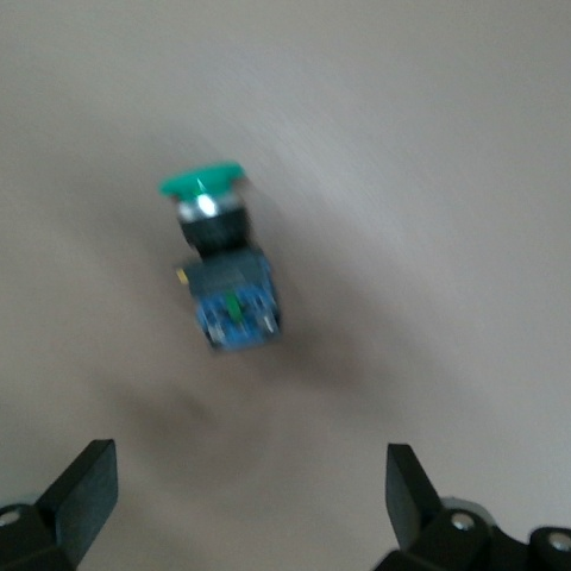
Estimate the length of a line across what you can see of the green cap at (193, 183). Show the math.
Physical size ≈ 3.5 cm
Edge pixels: (160, 190), (243, 174)
Apparent size = √((243 - 160)² + (190 - 174)²) = 85 px
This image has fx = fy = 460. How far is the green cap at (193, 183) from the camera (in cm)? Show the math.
Depth = focal length · physical size / apparent size = 460 · 3.5 / 85 = 18.9 cm
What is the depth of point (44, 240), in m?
0.224
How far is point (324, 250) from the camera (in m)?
0.222
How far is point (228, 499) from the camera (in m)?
0.243
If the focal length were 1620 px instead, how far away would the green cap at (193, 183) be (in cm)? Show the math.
Depth = focal length · physical size / apparent size = 1620 · 3.5 / 85 = 66.7 cm
